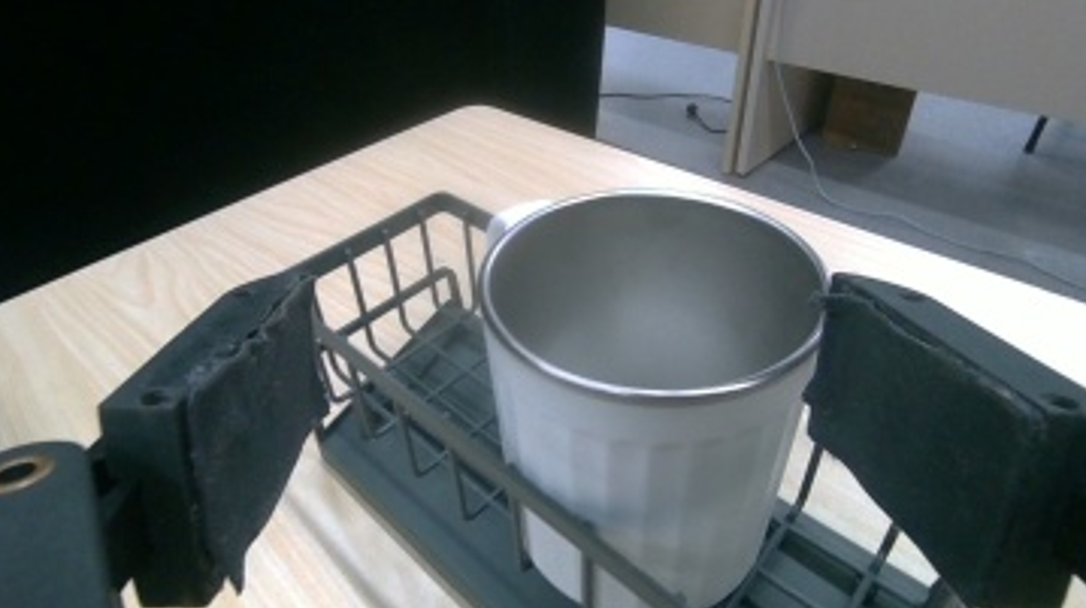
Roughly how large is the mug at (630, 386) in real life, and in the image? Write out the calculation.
Actual size ≈ 9.7 cm
Edge pixels: (594, 530), (678, 196)
Apparent size = √((678 - 594)² + (530 - 196)²) = 344 px
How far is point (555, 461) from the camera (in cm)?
15.7
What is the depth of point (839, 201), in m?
1.681
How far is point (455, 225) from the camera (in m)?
0.471
